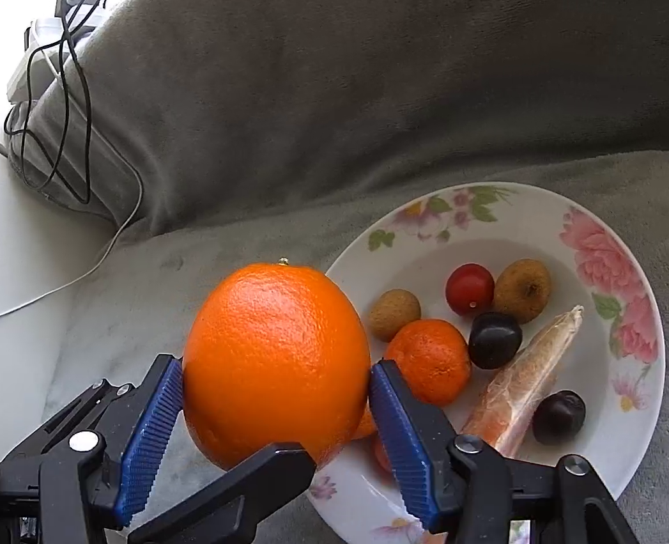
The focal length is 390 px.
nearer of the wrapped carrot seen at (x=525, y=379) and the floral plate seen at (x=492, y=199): The wrapped carrot
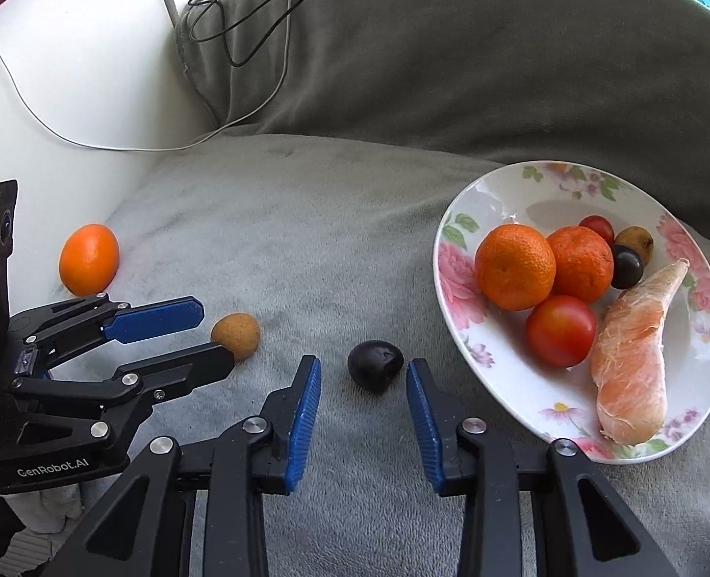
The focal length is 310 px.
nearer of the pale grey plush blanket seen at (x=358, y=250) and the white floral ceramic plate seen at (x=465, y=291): The white floral ceramic plate
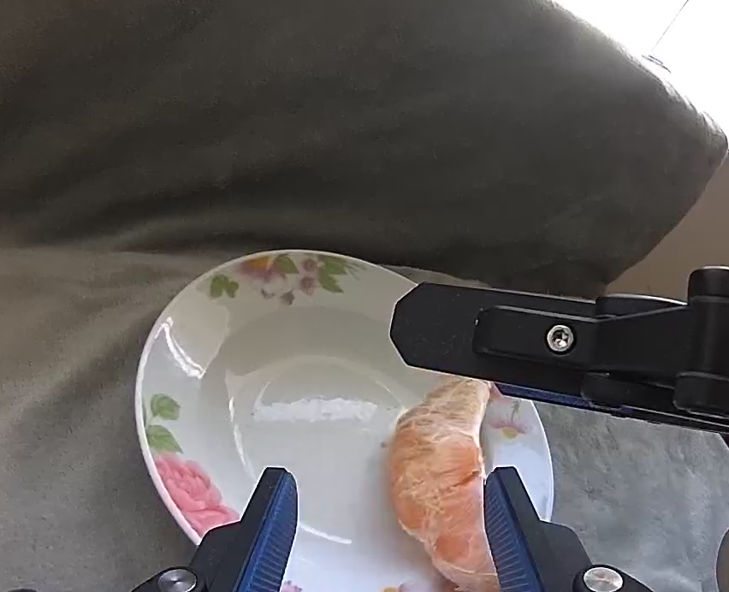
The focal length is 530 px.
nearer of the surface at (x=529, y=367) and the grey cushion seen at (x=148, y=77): The surface at (x=529, y=367)
